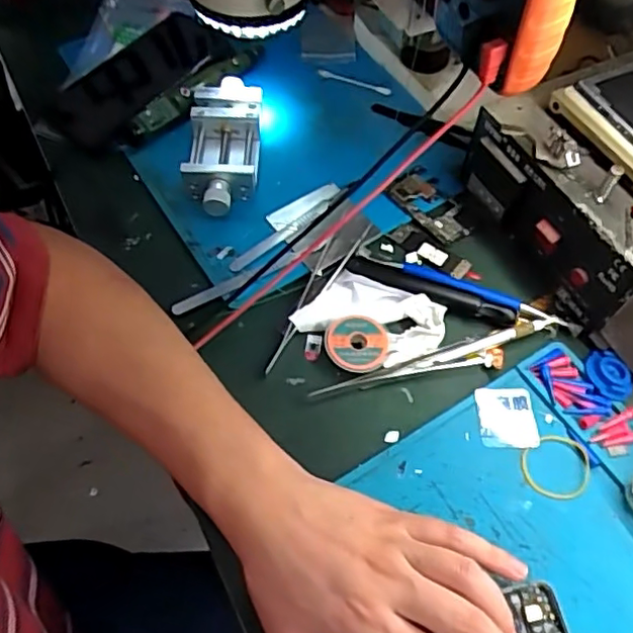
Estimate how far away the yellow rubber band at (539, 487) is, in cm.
39.0
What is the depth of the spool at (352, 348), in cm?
42.7
